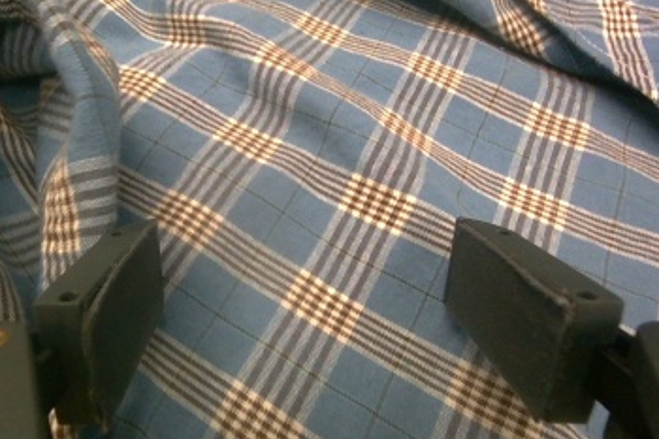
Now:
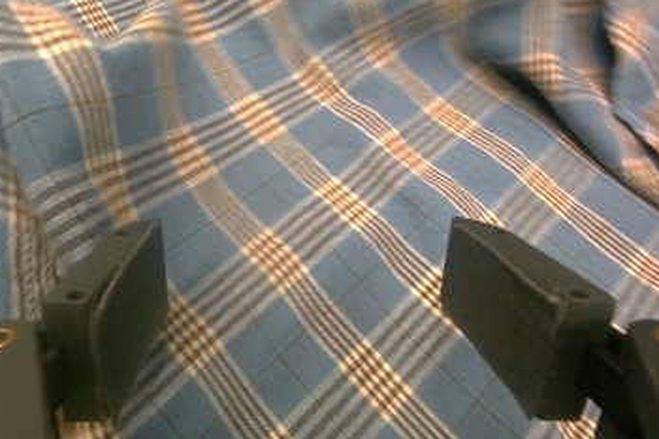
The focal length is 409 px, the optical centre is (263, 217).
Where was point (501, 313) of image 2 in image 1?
on the gripper
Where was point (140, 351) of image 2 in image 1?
on the gripper
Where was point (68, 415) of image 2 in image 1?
on the gripper
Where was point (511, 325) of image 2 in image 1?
on the gripper
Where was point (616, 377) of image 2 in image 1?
on the gripper
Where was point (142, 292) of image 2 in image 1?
on the gripper
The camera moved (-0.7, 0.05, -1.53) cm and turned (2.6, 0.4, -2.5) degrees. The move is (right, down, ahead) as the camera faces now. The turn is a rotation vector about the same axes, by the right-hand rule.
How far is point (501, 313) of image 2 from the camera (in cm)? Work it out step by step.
Match in image 1: it moves with the camera, so can't triangulate
Estimated depth ~ 8.1 cm
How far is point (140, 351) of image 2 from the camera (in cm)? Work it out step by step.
Match in image 1: it moves with the camera, so can't triangulate
Estimated depth ~ 8.4 cm
